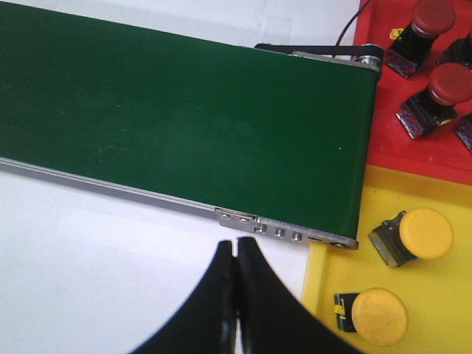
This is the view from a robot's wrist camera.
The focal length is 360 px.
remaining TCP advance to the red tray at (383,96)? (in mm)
291 mm
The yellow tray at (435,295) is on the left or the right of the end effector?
right
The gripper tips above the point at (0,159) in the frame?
no
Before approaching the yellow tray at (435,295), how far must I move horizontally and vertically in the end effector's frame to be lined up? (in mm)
right: 175 mm, then down: 148 mm
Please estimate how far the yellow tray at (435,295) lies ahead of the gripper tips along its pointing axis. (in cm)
16.8 cm
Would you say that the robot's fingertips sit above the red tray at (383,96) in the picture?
no
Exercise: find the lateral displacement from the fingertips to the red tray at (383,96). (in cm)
right: 15.3 cm
